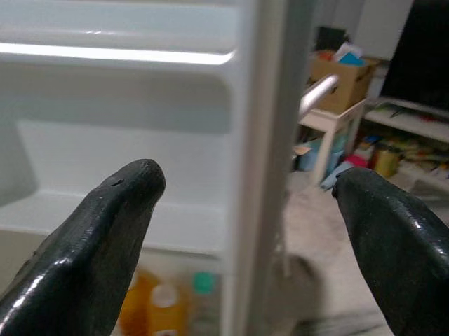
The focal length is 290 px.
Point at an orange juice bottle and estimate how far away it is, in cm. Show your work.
Location: (167, 304)
Edge pixels: (148, 309), (187, 311)
Size in the image = √((187 - 148)² + (311 - 309)²) = 39 px
Actual size ≈ 5.9 cm
Depth = focal length · actual size / size in the image = 290 · 5.9 / 39 = 43.9 cm
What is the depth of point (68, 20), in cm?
20.5
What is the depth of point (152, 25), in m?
0.198
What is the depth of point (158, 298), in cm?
43.5
